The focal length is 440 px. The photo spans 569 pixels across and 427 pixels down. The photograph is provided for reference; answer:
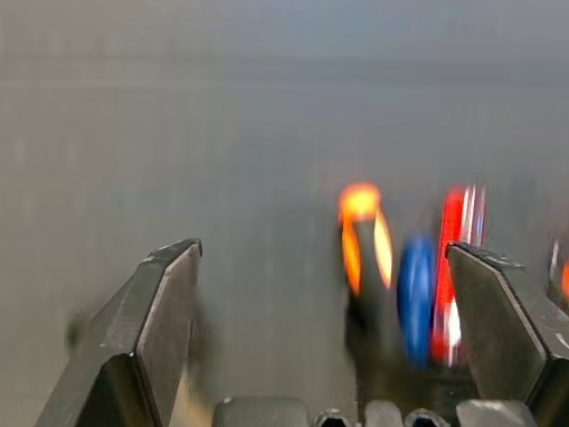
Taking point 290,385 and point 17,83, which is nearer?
point 17,83

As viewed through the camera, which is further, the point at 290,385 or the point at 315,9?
the point at 290,385

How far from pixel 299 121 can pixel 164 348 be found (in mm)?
164

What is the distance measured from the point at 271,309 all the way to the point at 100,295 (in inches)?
3.96

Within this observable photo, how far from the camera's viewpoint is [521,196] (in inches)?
10.68

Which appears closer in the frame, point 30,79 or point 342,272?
point 30,79

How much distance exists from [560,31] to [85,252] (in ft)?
0.936

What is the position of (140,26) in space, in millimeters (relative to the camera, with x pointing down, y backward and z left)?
(-87, -208, 67)

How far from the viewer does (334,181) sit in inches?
9.81

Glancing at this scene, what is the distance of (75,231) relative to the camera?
23.8 cm

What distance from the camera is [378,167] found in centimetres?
25.0

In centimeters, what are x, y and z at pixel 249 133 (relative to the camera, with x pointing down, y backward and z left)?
(-4.2, -23.3, 1.8)

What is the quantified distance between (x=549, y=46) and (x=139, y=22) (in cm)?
21.4

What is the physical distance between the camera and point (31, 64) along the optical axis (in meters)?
0.207

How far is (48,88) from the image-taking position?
8.33 inches

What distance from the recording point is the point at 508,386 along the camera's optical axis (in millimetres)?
90

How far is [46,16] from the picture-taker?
0.202 m

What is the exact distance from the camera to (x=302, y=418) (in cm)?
6.2

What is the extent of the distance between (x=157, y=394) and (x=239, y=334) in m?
0.196

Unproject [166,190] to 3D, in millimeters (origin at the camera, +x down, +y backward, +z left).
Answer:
(-12, -237, 63)

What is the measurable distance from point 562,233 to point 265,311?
203 millimetres
